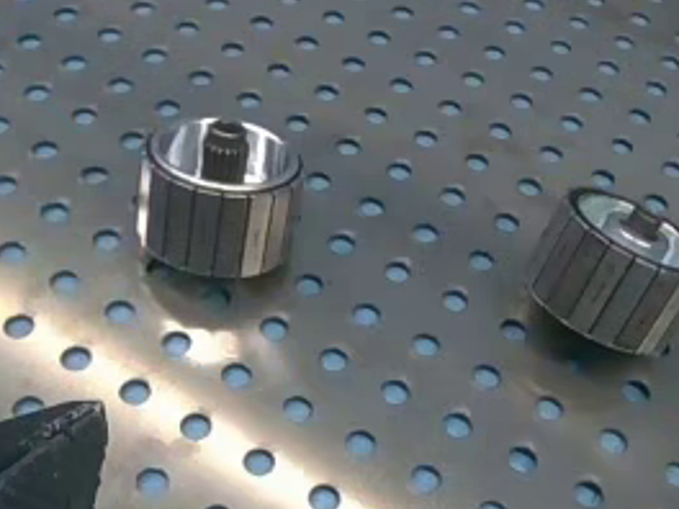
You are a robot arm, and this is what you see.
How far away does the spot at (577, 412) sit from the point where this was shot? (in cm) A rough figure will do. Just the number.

25

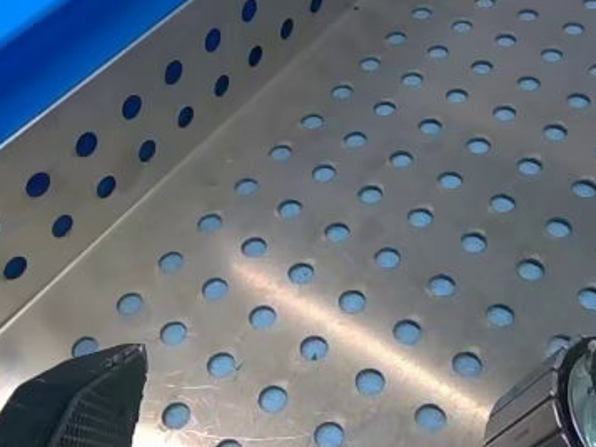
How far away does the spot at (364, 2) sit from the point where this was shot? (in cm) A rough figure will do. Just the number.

27

